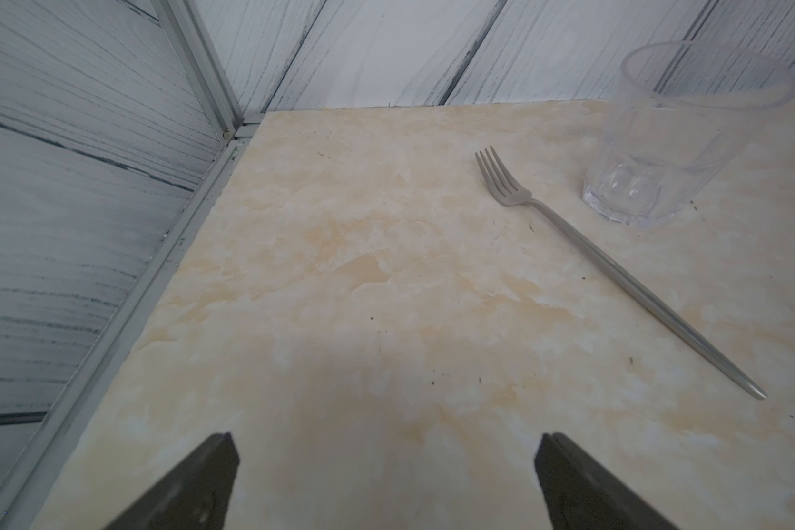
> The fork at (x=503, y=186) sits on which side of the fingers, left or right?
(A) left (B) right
(B)
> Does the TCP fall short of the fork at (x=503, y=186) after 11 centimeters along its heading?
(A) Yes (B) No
(A)
